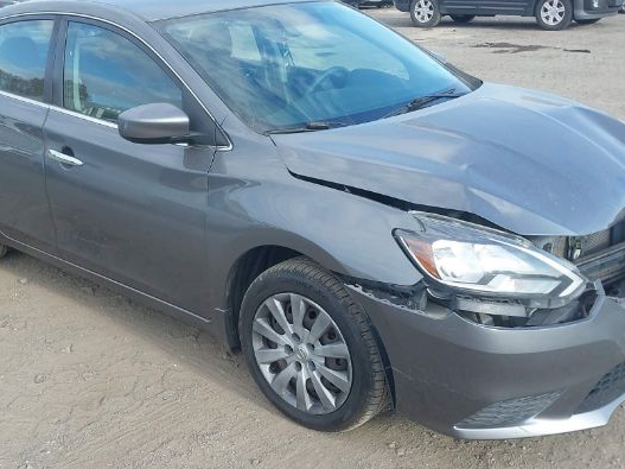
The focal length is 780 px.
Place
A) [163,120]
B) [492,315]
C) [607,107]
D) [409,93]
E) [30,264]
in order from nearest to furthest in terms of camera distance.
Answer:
[492,315] < [163,120] < [409,93] < [30,264] < [607,107]

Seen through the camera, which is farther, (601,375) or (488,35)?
(488,35)

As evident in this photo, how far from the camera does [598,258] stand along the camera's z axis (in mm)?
3024

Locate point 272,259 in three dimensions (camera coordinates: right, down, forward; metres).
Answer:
(-0.17, 0.11, 3.35)

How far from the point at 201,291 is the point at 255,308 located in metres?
0.36

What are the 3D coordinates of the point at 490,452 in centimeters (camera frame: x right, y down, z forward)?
(71, 88, 318)

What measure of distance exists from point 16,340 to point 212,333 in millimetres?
1336

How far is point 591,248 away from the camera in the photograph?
3007 mm

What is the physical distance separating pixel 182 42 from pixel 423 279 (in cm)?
171

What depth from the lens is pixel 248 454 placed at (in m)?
3.21

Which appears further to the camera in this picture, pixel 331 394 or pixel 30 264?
pixel 30 264

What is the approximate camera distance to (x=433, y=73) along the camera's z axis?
4.22m

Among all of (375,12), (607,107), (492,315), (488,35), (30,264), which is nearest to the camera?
(492,315)

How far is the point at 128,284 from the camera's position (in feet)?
12.9

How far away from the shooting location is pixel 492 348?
2.69 m

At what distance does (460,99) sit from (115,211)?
5.82 feet

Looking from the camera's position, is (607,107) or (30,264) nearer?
(30,264)

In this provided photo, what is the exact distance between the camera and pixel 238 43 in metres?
3.80

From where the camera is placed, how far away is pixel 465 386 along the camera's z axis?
2778 mm

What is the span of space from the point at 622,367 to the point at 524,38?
1432 centimetres

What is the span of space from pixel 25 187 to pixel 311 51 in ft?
5.77

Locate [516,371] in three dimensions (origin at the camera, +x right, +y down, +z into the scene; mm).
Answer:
(698, 467, 2716)

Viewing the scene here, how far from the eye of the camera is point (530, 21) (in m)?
19.5
